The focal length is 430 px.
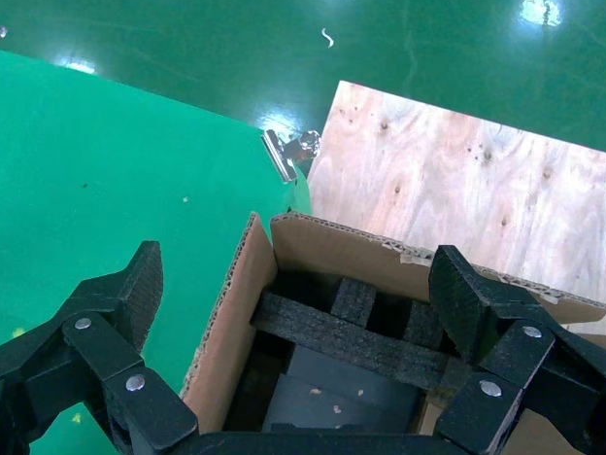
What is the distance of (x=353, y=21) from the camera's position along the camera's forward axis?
23.25 inches

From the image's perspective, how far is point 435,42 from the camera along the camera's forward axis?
23.04 inches

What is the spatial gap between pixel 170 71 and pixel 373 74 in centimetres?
27.8

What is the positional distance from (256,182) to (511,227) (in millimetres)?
322

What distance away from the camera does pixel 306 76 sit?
0.58 metres

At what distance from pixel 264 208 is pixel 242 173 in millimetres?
55

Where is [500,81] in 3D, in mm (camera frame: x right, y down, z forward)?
(259, -192, 576)

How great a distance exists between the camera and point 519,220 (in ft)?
1.78

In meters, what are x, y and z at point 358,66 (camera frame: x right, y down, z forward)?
(0.074, -0.217, 0.580)

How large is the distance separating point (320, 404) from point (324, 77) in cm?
42.0

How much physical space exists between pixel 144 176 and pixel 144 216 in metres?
0.05

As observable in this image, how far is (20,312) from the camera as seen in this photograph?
0.52 metres

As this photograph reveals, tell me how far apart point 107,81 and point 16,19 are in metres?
0.18

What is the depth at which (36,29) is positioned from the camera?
589mm

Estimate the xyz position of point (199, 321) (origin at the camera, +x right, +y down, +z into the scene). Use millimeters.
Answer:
(-128, 116, 514)

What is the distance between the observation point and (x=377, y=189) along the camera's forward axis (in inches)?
21.61

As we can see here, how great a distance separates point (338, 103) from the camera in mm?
569

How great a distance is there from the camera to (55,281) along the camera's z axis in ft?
1.72
